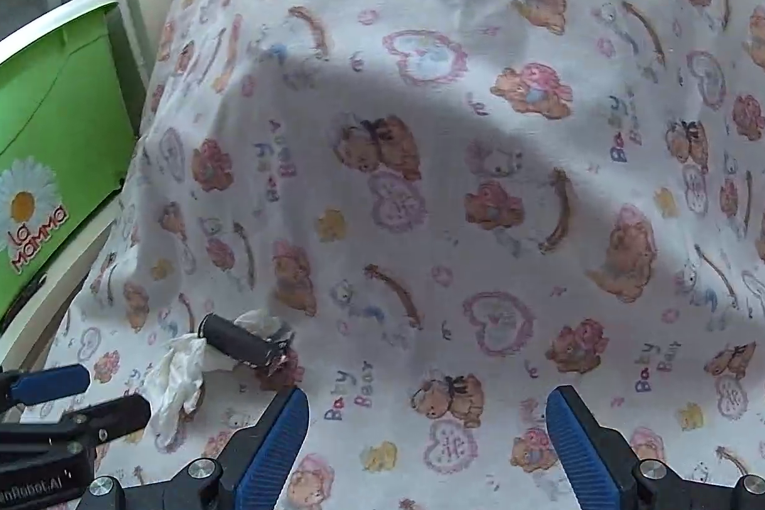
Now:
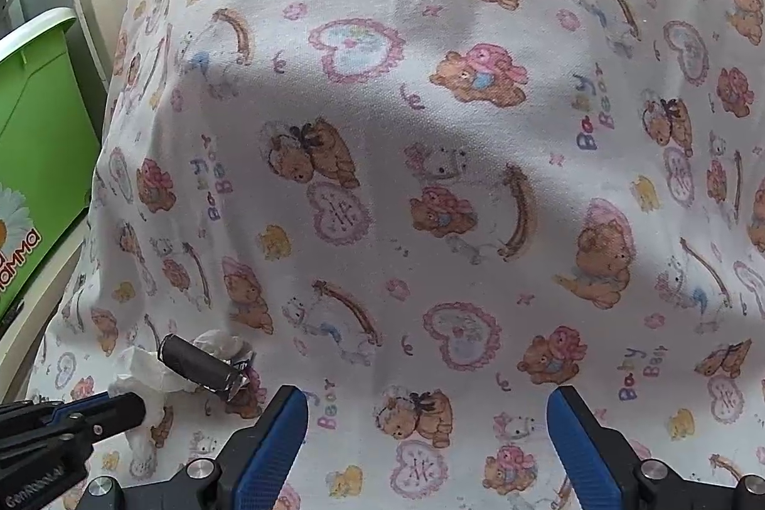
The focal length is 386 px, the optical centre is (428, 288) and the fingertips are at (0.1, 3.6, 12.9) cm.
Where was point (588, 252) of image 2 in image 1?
[617, 249]
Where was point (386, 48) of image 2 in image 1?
[452, 60]
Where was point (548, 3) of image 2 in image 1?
[589, 30]
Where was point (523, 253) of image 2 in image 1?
[560, 248]
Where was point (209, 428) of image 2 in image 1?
[242, 404]
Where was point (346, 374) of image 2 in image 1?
[384, 356]
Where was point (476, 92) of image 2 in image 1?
[530, 105]
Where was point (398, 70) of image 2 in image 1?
[464, 80]
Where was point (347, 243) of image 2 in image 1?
[401, 231]
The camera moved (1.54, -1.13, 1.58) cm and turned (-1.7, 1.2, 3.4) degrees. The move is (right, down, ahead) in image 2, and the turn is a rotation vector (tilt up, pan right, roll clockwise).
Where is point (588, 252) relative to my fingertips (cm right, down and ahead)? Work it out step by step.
Match in image 1: (617, 249)
Lens distortion: too large to triangulate
Depth: about 12.2 cm
Right of the camera: about 5.4 cm
Down from the camera: about -1.2 cm
Offset = (right, down, depth) - fingertips = (5.4, -1.2, 12.2) - (0.1, 3.6, 12.9) = (5.3, -4.8, -0.7) cm
Between the fingers? no
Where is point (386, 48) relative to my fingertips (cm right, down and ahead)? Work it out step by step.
Match in image 1: (452, 60)
Lens distortion: too large to triangulate
Depth: about 11.2 cm
Right of the camera: about -1.4 cm
Down from the camera: about -8.1 cm
Offset = (right, down, depth) - fingertips = (-1.4, -8.1, 11.2) - (0.1, 3.6, 12.9) = (-1.5, -11.7, -1.7) cm
Between the fingers? no
